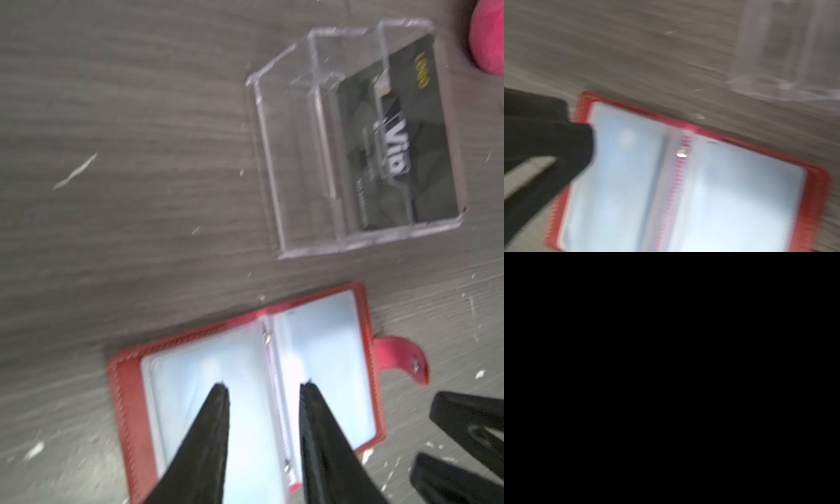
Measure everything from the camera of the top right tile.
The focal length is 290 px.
So how far away from us is point x=645, y=130 in this picture? Answer: around 183 millimeters
What depth does the camera see point x=789, y=179 at? Answer: around 153 millimeters
Point x=742, y=129 — depth? Answer: around 164 millimeters
